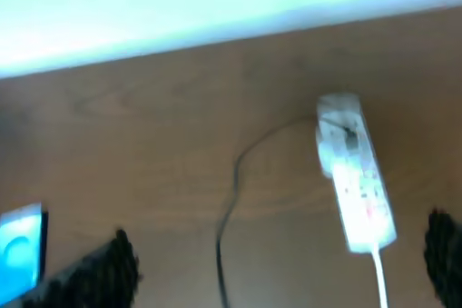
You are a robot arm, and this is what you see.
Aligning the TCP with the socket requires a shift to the right.
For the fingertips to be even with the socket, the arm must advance 0.275 m.
